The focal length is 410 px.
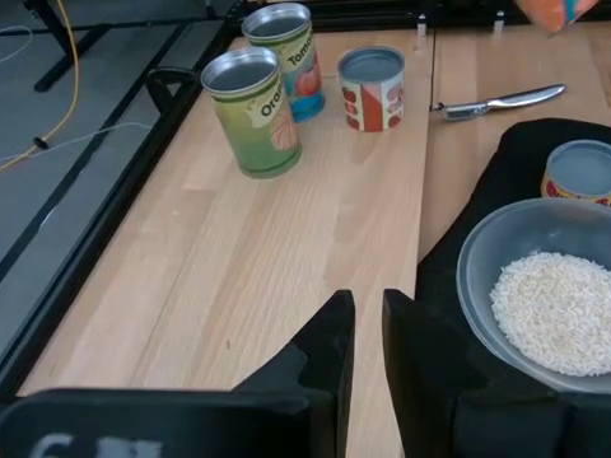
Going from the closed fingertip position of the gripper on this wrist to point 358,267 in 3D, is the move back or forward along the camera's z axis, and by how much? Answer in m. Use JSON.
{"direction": "forward", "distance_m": 0.219}

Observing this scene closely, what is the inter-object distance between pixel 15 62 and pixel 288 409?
3.903 m

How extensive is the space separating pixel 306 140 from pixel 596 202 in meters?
0.270

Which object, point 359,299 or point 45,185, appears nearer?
point 359,299

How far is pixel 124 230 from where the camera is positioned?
0.469 metres

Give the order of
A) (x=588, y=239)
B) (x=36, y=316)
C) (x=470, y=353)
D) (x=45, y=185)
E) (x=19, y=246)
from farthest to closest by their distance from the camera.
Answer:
(x=45, y=185), (x=19, y=246), (x=36, y=316), (x=588, y=239), (x=470, y=353)

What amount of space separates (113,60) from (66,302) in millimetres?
2916

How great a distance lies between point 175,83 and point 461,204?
0.447 meters

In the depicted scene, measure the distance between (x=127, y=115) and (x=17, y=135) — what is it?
2.213 ft

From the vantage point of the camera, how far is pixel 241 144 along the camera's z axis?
38.4cm

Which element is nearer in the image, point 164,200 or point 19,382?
point 19,382

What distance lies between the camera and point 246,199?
1.316 feet

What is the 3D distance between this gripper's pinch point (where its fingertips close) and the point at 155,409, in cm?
7.9

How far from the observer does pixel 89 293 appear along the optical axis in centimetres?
42.3

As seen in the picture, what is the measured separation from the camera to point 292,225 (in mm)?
369

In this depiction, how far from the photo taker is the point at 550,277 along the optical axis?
1.014 feet

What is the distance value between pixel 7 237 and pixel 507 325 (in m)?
2.168

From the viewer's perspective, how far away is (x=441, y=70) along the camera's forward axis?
0.544m

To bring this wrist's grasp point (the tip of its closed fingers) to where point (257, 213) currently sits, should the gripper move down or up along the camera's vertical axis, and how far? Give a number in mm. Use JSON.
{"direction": "up", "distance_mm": 35}

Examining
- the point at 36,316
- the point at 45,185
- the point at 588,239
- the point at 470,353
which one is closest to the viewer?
the point at 470,353

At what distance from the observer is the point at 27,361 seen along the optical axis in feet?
1.247

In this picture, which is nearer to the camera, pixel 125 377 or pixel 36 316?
pixel 125 377

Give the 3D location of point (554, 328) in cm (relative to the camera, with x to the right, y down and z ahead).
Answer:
(18.0, 7.2, 28.6)

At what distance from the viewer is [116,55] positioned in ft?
9.453

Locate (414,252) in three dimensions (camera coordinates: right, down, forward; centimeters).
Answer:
(8.7, 1.9, 32.6)

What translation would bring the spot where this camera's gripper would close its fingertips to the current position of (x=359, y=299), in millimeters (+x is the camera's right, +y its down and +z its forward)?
(25, 33, 202)

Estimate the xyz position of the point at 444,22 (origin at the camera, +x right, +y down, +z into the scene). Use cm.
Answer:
(20.5, -30.4, 59.5)
